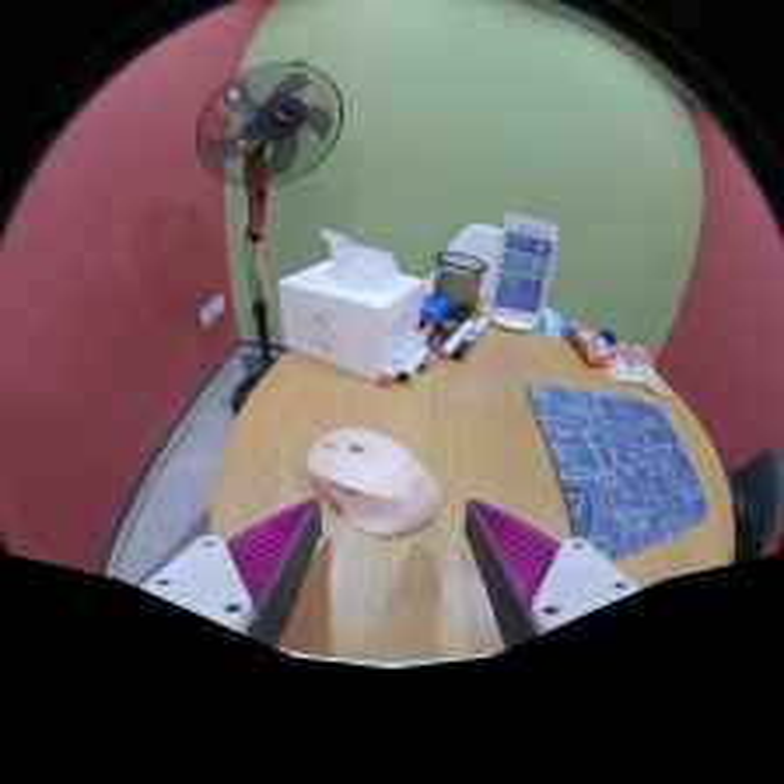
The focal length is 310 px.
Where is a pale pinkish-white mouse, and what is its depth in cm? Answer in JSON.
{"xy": [369, 481], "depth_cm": 20.5}
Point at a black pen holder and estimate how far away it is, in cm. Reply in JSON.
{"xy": [460, 278], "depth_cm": 44.9}
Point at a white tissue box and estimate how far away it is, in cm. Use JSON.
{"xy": [351, 306], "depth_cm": 30.7}
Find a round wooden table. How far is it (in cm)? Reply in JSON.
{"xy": [421, 404], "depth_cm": 33.2}
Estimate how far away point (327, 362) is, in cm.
36.9
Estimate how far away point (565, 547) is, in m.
0.093
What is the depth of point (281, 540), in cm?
11.1
